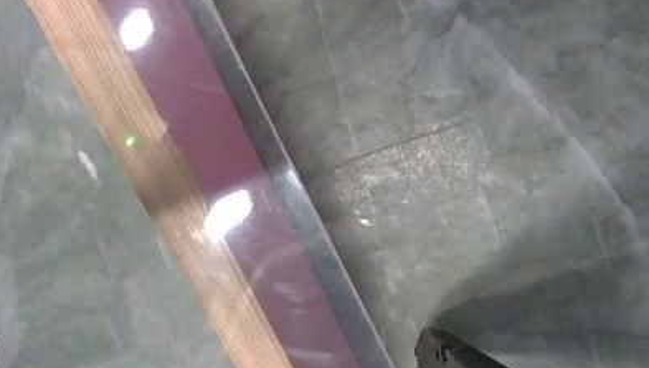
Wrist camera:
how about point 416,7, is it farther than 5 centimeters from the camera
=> yes
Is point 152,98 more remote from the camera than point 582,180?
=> yes
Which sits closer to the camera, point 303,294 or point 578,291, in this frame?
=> point 578,291
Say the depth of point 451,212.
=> about 14 centimeters
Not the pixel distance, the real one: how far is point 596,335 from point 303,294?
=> about 6 centimeters
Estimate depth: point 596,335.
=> about 14 centimeters
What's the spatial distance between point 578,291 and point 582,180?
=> about 2 centimeters
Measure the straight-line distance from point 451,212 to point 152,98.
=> about 6 centimeters
